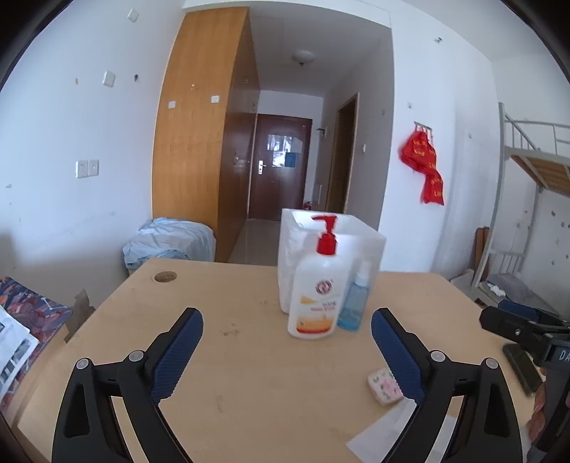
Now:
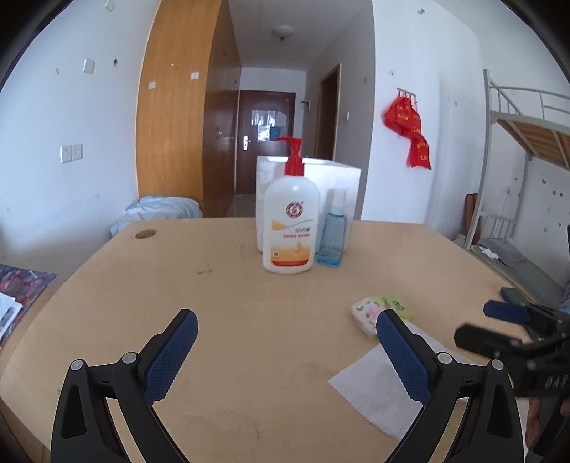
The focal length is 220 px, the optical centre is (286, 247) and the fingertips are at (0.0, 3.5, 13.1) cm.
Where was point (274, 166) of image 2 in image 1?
[304, 236]
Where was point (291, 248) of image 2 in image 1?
[317, 319]
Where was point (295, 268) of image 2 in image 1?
[318, 334]
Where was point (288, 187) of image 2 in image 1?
[319, 265]
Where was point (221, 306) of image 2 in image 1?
[250, 373]
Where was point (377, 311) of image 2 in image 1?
[390, 383]
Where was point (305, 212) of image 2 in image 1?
[333, 289]
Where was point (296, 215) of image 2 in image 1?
[325, 292]
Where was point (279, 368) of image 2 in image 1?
[305, 433]
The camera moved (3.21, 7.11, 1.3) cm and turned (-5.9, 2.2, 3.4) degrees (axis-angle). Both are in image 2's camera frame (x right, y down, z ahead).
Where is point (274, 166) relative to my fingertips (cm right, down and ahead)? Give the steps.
In image 1: (304, 236)
Lens distortion: too large to triangulate
Estimated depth ≈ 32.4 cm
Right of the camera ≈ -1.9 cm
Down from the camera ≈ -12.7 cm
From the fingertips = (right, down, depth) − fingertips = (-1.9, -12.7, 32.4) − (0.0, 3.5, 13.1) = (-1.9, -16.2, 19.3) cm
Between the fingers? no
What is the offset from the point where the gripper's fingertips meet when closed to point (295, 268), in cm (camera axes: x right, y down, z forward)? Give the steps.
In image 1: (318, 334)
Lens distortion: too large to triangulate
Estimated depth ≈ 33.2 cm
Right of the camera = (x − centre x) × depth / focal length = (295 − 286) × 33.2 / 220 = 1.4 cm
Down from the camera = (y − centre y) × depth / focal length = (268 − 247) × 33.2 / 220 = 3.2 cm
From the fingertips = (right, down, depth) − fingertips = (1.4, 3.2, 33.2) − (0.0, 3.5, 13.1) = (1.4, -0.3, 20.1) cm
Between the fingers? no
